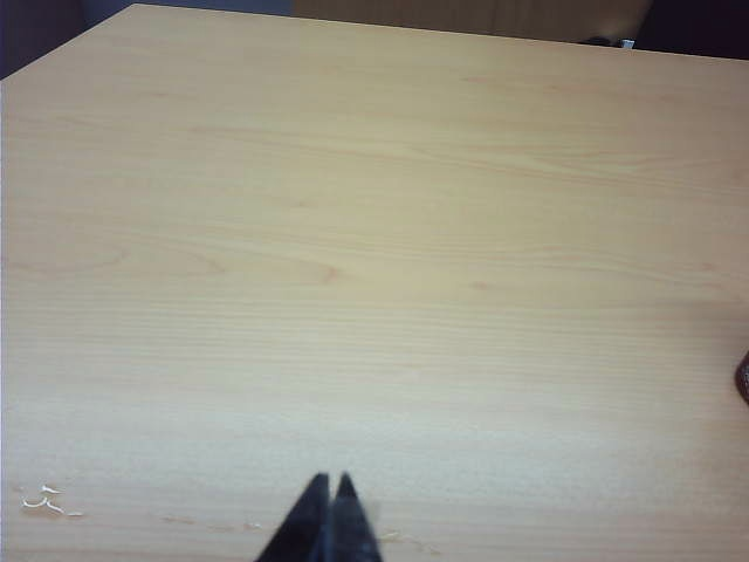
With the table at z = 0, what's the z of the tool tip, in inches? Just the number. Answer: 4.6
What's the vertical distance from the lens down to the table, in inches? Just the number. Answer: 8.2
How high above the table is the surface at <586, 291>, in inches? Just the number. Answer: 0.0
